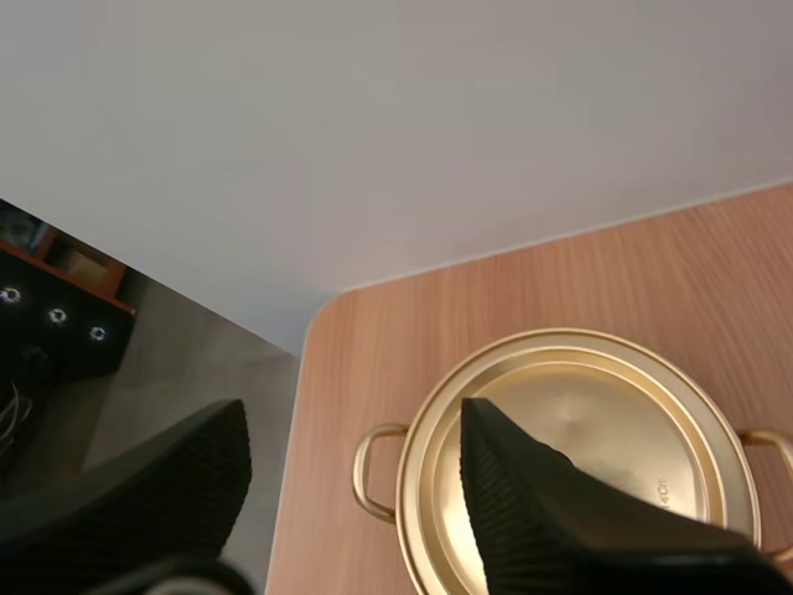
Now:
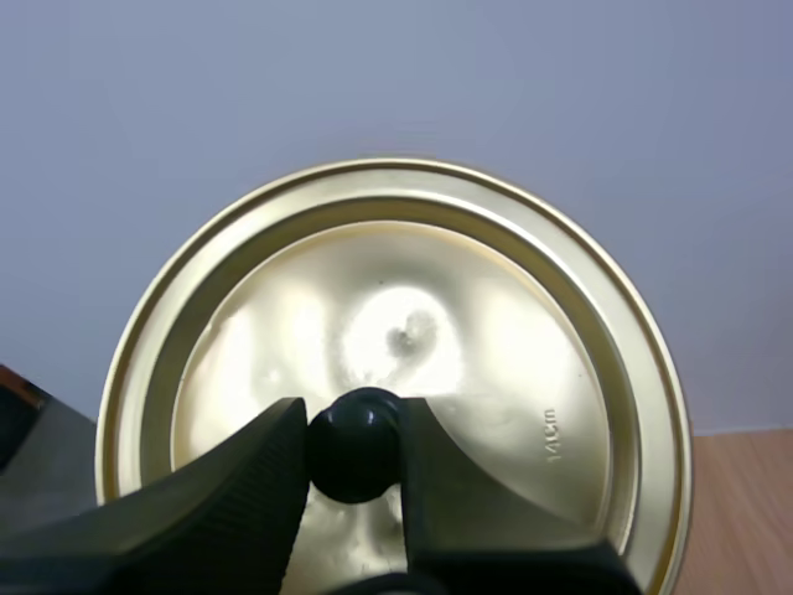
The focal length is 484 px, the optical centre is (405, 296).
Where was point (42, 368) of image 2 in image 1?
[75, 222]
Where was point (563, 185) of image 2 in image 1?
out of view
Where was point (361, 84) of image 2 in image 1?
out of view
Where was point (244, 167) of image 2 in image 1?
out of view
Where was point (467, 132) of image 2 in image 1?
out of view
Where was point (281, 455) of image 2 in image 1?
on the gripper
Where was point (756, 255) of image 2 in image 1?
out of view
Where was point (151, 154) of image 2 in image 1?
out of view
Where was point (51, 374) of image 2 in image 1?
[86, 229]
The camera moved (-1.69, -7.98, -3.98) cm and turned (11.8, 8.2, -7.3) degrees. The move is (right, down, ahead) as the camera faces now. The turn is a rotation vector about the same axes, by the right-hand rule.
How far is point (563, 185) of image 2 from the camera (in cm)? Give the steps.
Same point in image 1: out of view, so can't triangulate
Depth ≈ 24.0 cm
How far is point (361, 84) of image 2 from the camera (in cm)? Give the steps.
Same point in image 1: out of view, so can't triangulate
Depth ≈ 20.3 cm
